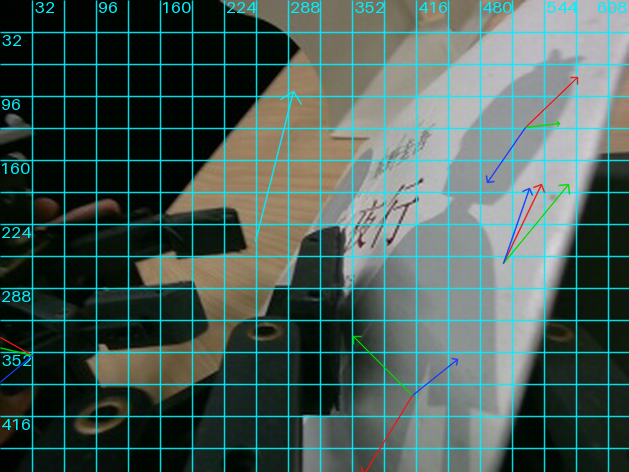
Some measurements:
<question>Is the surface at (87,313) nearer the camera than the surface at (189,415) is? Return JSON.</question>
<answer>{"result": false}</answer>
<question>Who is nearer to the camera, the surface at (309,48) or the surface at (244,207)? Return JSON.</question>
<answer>{"result": "surface at (309,48)"}</answer>
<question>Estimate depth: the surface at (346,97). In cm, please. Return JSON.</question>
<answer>{"result_cm": 34.2}</answer>
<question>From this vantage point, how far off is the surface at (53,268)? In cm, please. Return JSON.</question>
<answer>{"result_cm": 21.1}</answer>
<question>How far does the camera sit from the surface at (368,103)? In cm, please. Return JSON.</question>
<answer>{"result_cm": 33.5}</answer>
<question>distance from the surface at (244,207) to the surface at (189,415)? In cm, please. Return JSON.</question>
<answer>{"result_cm": 31.7}</answer>
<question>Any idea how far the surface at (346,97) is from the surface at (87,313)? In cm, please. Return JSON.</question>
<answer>{"result_cm": 25.3}</answer>
